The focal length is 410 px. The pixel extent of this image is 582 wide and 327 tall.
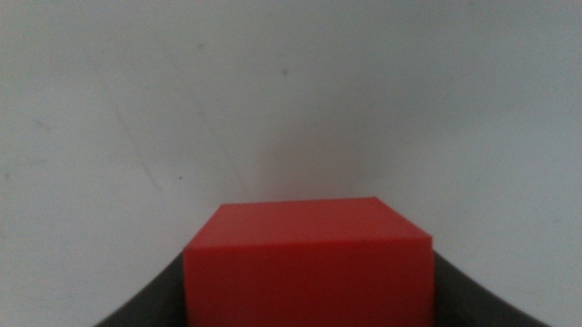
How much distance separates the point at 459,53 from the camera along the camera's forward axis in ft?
0.475

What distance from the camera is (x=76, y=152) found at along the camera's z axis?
133 millimetres

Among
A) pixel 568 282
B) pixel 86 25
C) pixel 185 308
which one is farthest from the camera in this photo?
pixel 568 282

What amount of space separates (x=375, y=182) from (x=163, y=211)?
7.3cm

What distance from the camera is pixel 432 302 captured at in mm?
90

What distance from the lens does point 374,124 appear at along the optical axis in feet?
0.470

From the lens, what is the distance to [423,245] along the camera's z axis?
3.80 inches

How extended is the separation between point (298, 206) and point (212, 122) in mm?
40

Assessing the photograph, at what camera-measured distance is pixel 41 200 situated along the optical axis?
0.133 m

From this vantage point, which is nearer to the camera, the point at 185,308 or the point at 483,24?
the point at 185,308

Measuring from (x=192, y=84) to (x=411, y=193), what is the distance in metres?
0.084

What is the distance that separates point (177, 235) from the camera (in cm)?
13.9

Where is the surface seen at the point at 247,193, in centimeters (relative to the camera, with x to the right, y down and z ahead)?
(-1.6, 1.0, 14.0)

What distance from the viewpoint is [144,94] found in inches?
5.28

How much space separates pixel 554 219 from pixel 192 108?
0.137 m

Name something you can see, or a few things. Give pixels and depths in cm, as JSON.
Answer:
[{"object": "red cube", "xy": [307, 263], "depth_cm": 9.4}]

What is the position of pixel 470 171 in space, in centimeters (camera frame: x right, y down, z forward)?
(6.3, 0.2, 14.9)

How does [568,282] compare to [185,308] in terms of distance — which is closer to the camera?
[185,308]
